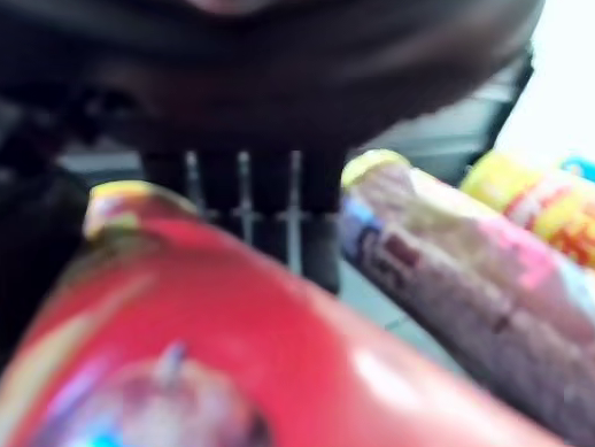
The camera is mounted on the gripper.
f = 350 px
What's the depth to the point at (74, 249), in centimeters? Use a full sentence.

The estimated depth of the point at (74, 249) from the camera is 7.2 centimeters.

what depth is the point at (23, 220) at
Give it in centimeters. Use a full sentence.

In this image, the depth of the point at (23, 220) is roughly 6.2 centimeters.

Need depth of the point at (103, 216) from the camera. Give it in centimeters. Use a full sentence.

From where the picture was taken, the point at (103, 216) is about 8.3 centimeters away.

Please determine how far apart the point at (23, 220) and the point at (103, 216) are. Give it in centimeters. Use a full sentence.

distance from the point at (23, 220) to the point at (103, 216) is roughly 2.1 centimeters

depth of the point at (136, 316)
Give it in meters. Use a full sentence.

Seen from the camera, the point at (136, 316) lies at a depth of 0.062 meters.

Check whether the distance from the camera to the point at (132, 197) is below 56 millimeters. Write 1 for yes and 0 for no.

0

